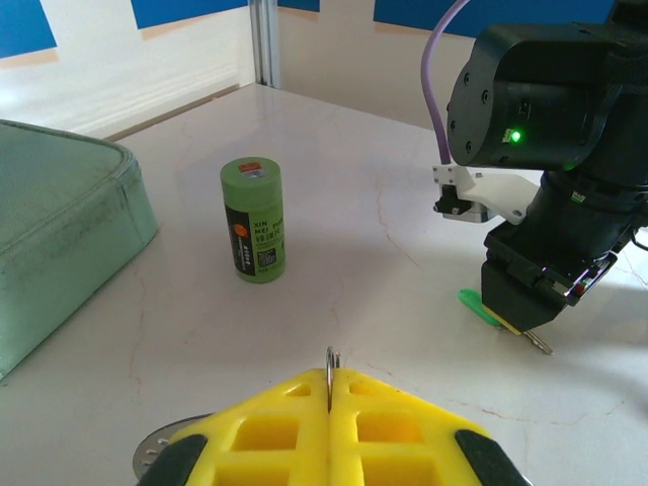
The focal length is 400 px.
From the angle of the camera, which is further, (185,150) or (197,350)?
(185,150)

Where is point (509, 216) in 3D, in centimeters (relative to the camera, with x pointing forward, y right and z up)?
(27.2, 12.7, 1.8)

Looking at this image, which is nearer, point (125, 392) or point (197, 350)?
point (125, 392)

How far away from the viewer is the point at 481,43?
0.199 meters

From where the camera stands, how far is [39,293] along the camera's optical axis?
0.300m

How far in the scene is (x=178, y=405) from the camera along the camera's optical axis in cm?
28.2

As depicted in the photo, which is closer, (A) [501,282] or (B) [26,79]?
(A) [501,282]

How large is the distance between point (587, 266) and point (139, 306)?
0.347 metres

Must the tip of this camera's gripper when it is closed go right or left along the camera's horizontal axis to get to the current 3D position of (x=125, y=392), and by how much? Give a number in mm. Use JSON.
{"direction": "left", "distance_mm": 147}

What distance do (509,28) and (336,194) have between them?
0.316 m

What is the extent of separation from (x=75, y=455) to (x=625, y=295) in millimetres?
471

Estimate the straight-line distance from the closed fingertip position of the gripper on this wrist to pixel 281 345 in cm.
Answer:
23.7

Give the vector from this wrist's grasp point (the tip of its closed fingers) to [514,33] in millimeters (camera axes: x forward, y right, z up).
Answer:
(92, 88, 133)

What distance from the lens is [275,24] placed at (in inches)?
31.12

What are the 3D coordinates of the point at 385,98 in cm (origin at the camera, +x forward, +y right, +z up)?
(74.9, 11.4, 27.1)

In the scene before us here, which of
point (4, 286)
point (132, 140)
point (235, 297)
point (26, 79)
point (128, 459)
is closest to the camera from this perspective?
point (128, 459)

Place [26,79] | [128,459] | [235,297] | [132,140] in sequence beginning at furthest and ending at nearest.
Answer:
[132,140] > [26,79] > [235,297] > [128,459]

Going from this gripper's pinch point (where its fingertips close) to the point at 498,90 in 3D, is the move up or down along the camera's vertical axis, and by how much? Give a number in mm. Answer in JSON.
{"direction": "up", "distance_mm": 106}

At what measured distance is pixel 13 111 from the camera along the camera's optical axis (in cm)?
50.0

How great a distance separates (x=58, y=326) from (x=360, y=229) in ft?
0.974

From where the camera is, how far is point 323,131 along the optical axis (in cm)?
63.6

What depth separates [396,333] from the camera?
336 mm

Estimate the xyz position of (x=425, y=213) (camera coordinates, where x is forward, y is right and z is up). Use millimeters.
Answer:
(470, 119, 35)

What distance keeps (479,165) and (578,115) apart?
50 mm

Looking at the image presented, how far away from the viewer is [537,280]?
0.259 m

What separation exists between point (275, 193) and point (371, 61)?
51.2 cm

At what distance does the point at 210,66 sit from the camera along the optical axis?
0.739m
